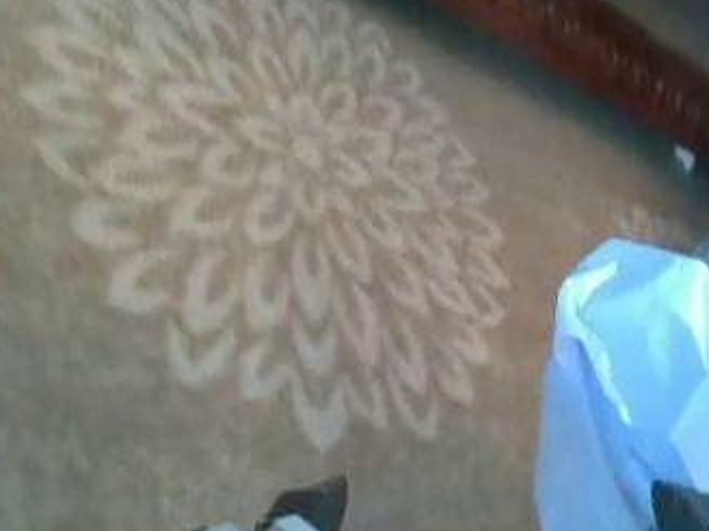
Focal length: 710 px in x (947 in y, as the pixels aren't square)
What's the distance from my viewpoint to the spot at (x=22, y=31) (centimeters)?

56.1 cm

Who's closer to the camera, the spot at (x=115, y=365) or the spot at (x=308, y=320)?

the spot at (x=115, y=365)

Depth estimate for the spot at (x=638, y=201), please. Report lengths in centimeters.

92.3 cm

What's the z-distance of the spot at (x=509, y=104) from the camera (centimeters)?

86.0 cm

Tell me how far it is between the spot at (x=420, y=1) and the spot at (x=115, y=365). Report lengths in centimeters.

53.8 cm

